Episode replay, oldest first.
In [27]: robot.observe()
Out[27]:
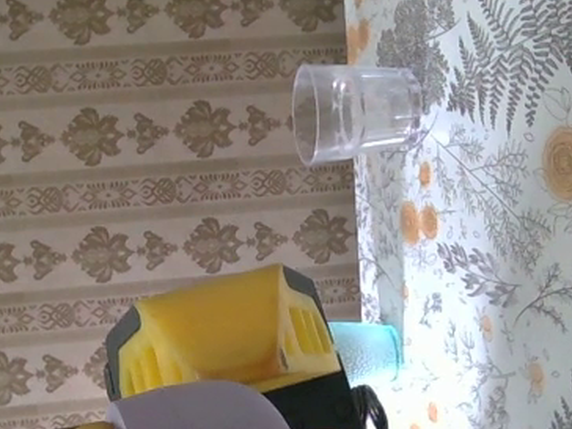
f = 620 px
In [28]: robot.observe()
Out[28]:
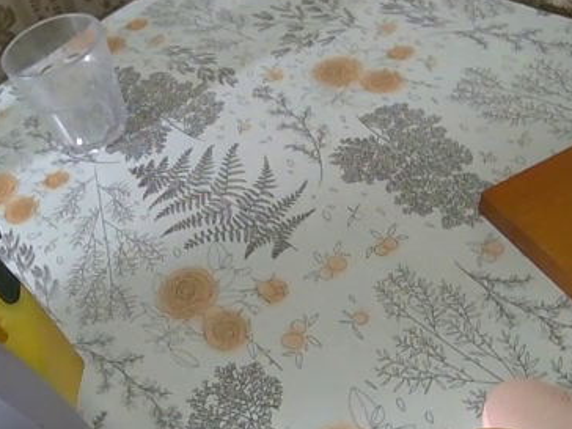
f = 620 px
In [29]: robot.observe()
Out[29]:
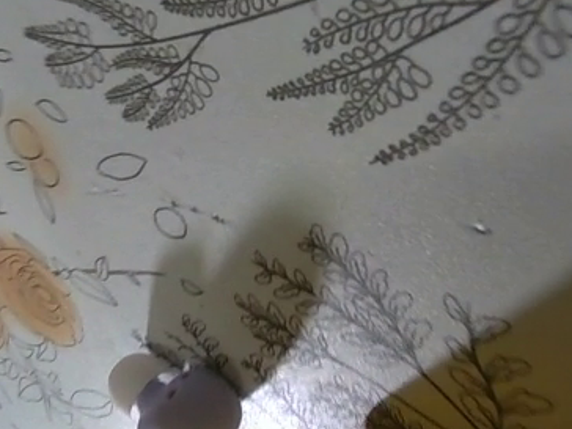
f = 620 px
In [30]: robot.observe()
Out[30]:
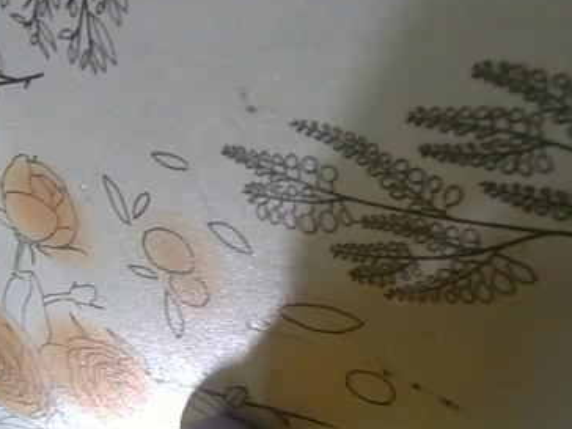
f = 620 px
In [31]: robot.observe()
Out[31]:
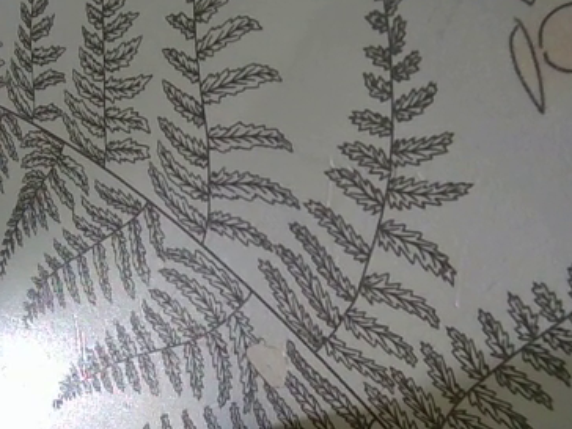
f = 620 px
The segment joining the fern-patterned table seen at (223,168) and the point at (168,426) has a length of 4.7 cm.
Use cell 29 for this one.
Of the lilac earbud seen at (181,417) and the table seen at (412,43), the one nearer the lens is the table.
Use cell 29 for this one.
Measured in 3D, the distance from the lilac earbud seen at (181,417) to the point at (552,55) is 7.4 cm.
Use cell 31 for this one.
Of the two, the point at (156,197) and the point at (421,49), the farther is the point at (156,197).
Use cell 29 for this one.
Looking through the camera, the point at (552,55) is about 5.3 cm away.
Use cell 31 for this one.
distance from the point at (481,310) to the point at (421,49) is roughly 3.2 cm
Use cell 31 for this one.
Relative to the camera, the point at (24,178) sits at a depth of 11.8 cm.
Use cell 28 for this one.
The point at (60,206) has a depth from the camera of 47.4 cm.
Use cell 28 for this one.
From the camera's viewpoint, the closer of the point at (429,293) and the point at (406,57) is the point at (429,293).
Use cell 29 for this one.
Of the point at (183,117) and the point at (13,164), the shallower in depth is the point at (183,117).
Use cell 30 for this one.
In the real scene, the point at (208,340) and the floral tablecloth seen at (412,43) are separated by 5.4 cm, point to point.
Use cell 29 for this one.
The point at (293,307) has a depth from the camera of 8.5 cm.
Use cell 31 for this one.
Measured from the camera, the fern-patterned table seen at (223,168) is 9.4 cm away.
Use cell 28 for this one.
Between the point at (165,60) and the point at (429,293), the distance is 34.6 cm.
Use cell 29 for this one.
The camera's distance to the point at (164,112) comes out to 8.0 cm.
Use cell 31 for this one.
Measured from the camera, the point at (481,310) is 7.7 cm away.
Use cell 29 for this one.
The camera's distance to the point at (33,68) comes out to 9.0 cm.
